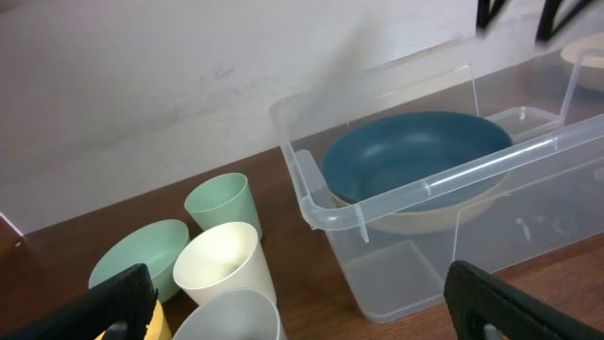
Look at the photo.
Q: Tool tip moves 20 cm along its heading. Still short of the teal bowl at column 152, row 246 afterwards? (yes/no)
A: yes
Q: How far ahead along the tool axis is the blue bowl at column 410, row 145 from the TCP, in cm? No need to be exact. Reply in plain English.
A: Close to 32 cm.
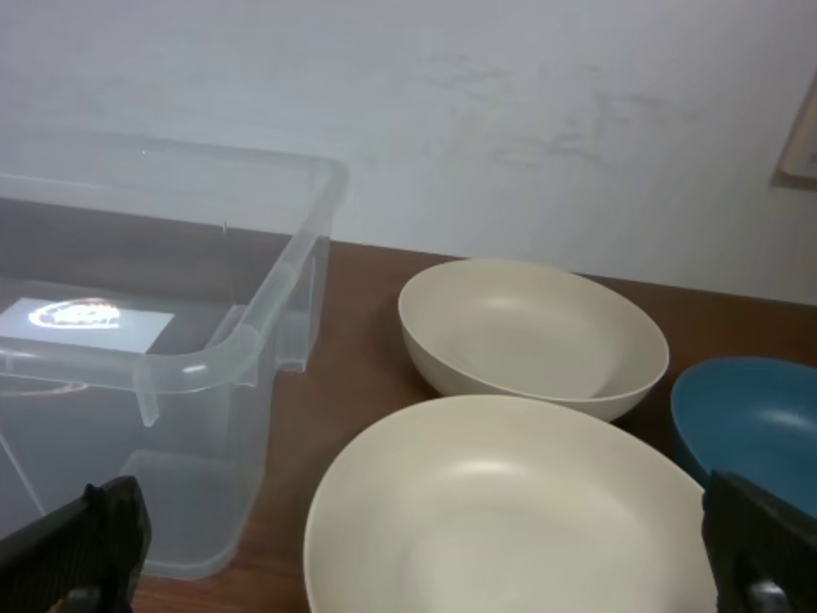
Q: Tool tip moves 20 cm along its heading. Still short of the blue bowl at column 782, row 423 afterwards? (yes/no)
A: yes
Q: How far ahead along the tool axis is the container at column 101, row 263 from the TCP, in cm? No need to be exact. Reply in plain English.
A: Close to 35 cm.
